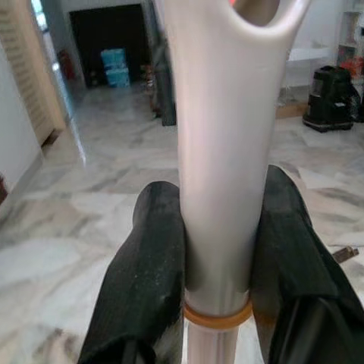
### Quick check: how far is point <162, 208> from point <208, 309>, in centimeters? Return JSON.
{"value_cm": 3}

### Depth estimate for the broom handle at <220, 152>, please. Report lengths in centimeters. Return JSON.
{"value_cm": 6}

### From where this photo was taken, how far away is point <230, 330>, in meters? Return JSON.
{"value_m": 0.10}

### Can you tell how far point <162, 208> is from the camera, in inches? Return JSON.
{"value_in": 3}

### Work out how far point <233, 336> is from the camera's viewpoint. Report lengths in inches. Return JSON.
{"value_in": 4}

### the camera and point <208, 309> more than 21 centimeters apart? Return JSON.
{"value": false}

